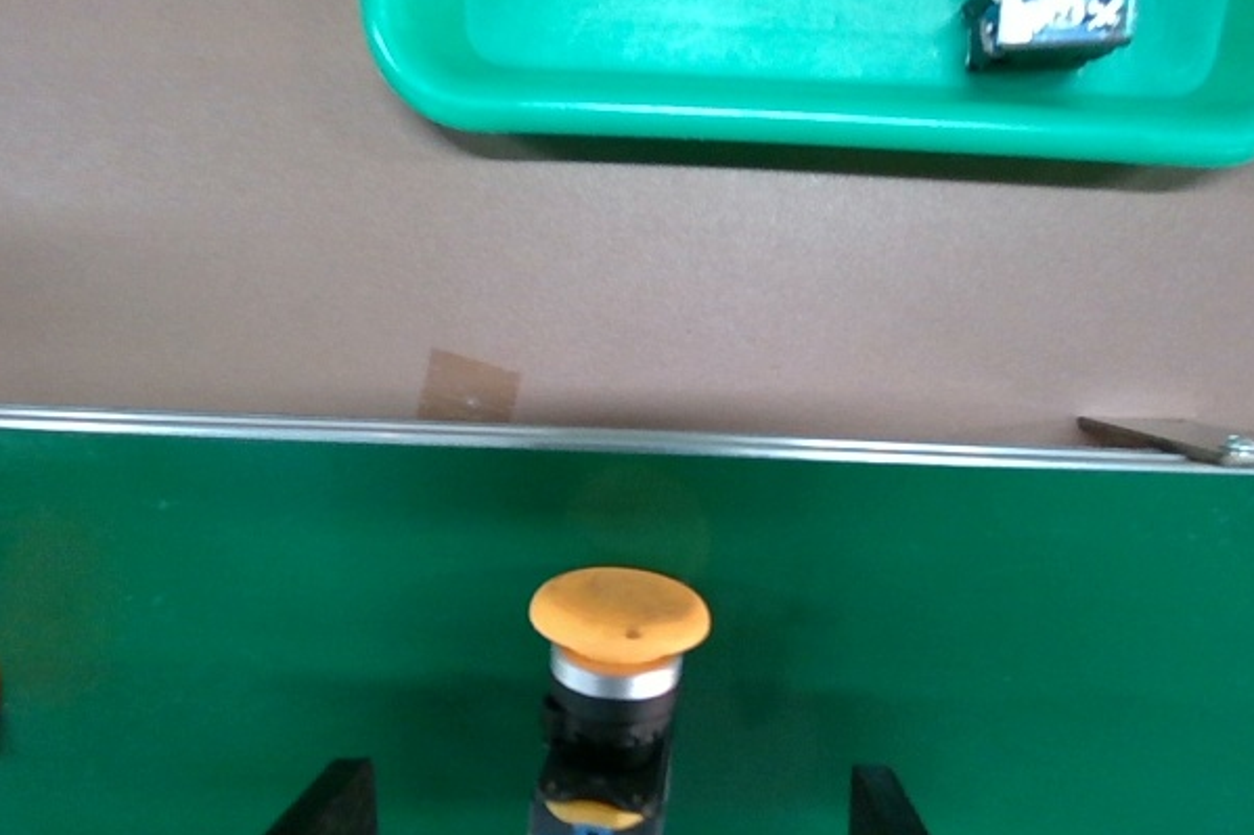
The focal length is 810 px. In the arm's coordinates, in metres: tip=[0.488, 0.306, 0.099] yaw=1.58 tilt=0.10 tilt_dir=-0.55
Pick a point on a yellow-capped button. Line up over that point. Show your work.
Yellow-capped button: pixel (610, 739)
Where the gripper would land: (619, 786)
Error right in the picture ≈ -0.002 m
Error up in the picture ≈ 0.008 m
Picture right, in the arm's axes = (cos(yaw), sin(yaw)) = (cos(1.58), sin(1.58)) = (-0.009, 1.000)
Picture up, in the arm's axes = (-sin(yaw), cos(yaw)) = (-1.000, -0.009)
Move = error right × picture right + error up × picture up = -0.002 × (-0.009, 1.000) + 0.008 × (-1.000, -0.009) = (-0.008, -0.002) m
Goal = tip + move = (0.488, 0.306) + (-0.008, -0.002) = (0.480, 0.304) m
Length of the move = √((-0.008)² + (-0.002)²) = 0.008 m
Lined up already (within 0.02 m)? 0.008 < 0.02, so yes
